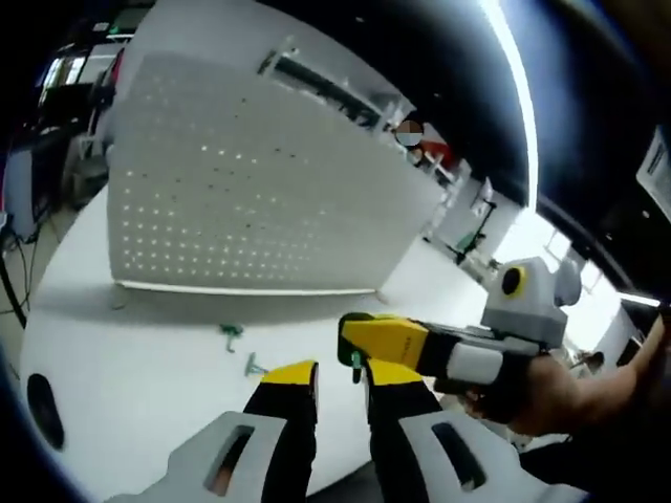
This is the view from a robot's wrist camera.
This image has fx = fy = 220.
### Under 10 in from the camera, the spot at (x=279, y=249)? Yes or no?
No

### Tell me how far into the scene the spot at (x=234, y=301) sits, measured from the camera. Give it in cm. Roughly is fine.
39 cm

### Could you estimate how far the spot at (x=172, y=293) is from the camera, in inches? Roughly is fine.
12 in

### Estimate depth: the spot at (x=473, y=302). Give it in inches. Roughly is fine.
45 in

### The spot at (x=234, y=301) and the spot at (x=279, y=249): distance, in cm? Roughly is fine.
13 cm

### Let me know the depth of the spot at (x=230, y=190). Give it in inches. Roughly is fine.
11 in

